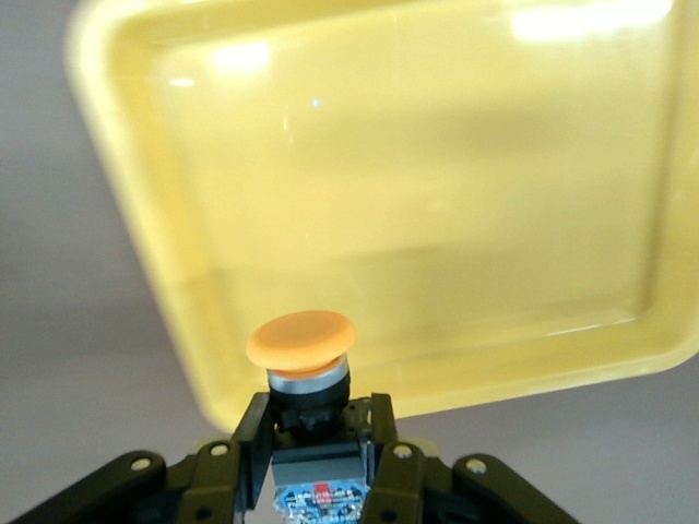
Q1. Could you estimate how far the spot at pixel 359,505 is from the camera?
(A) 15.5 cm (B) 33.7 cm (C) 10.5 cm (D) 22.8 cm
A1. A

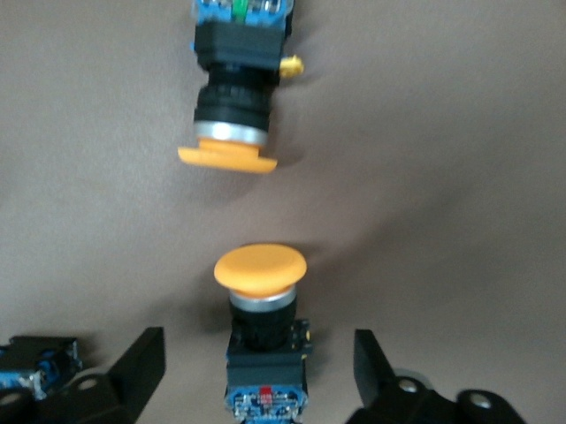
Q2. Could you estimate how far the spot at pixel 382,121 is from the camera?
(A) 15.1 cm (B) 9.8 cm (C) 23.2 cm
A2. A

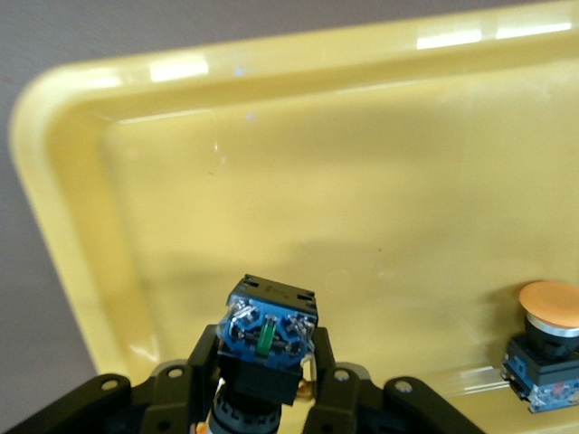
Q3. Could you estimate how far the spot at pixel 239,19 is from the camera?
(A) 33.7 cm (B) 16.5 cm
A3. B

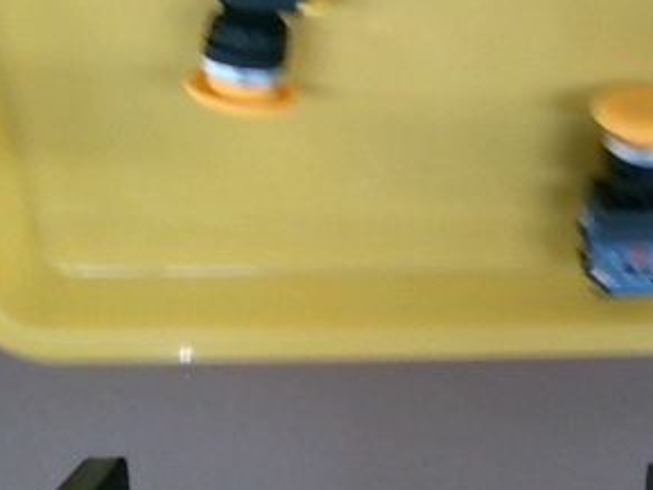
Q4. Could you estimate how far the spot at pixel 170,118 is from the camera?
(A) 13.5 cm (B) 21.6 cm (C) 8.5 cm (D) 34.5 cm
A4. D

